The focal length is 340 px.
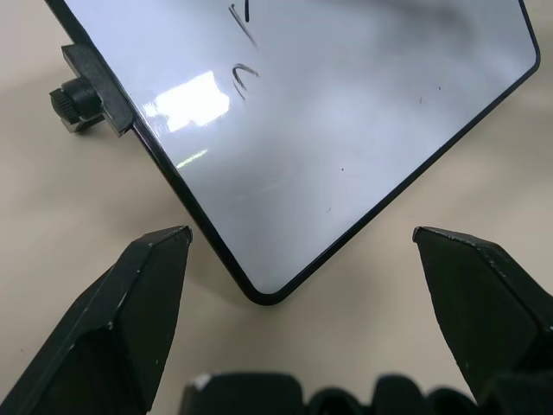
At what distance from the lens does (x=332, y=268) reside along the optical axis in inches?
7.13

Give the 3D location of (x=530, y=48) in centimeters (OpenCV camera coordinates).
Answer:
(18.1, -11.4, 23.8)

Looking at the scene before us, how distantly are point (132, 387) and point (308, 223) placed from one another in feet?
0.34

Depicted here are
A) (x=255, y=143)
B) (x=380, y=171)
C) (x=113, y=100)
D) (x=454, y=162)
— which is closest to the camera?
(x=113, y=100)

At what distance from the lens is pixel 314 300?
16.8 cm

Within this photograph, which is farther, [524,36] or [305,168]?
[524,36]

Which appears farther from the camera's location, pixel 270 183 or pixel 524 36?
pixel 524 36

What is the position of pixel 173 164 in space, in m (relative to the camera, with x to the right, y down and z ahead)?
(-0.039, -0.017, 0.131)

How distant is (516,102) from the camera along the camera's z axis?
26.3cm

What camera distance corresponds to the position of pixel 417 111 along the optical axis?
7.42 inches

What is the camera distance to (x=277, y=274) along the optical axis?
0.483ft

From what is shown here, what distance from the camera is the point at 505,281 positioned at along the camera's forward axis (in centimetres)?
6.7

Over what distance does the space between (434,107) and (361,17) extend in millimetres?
65

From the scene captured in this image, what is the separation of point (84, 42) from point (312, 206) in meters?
0.11

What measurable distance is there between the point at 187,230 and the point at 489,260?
0.273 feet

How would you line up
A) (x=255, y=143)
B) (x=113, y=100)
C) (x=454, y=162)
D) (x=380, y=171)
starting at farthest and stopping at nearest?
(x=454, y=162)
(x=380, y=171)
(x=255, y=143)
(x=113, y=100)

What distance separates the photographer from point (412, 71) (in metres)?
0.19

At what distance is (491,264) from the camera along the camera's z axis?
7.1 centimetres

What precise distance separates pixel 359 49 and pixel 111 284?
161 mm

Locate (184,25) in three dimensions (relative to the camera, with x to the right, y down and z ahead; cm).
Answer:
(-3.6, -7.3, 13.4)

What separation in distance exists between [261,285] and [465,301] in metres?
0.08

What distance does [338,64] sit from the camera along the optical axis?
0.543 feet

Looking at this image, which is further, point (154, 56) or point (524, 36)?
point (524, 36)
